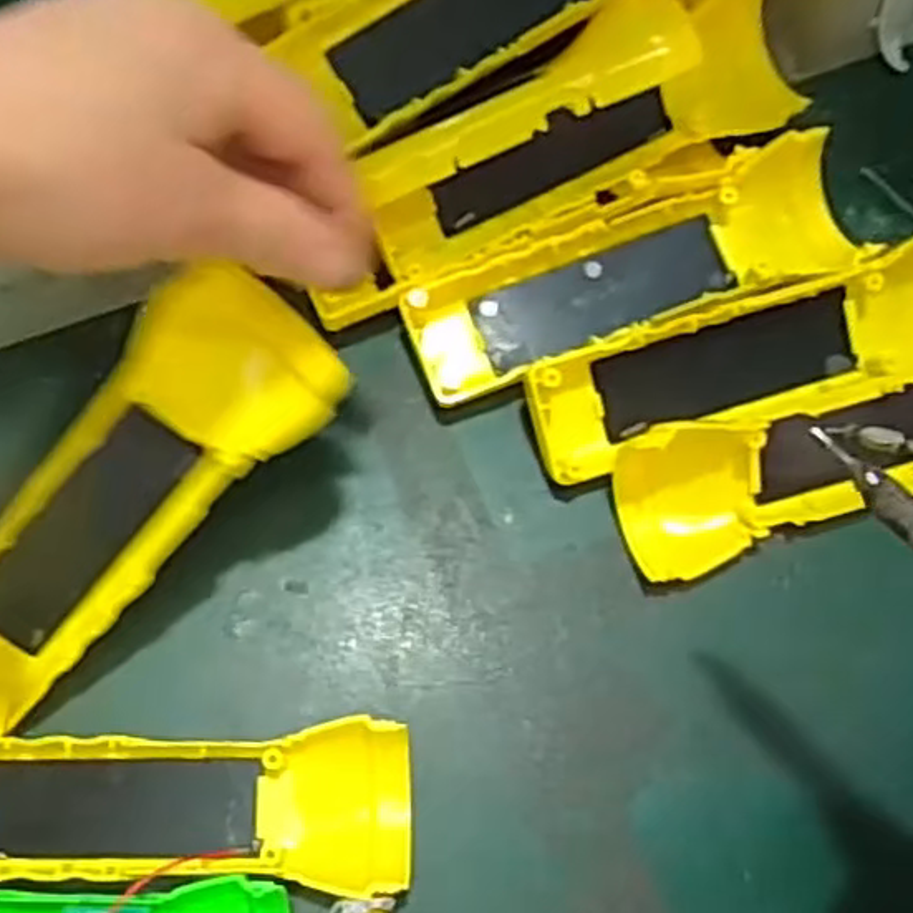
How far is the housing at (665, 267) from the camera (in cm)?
37.5
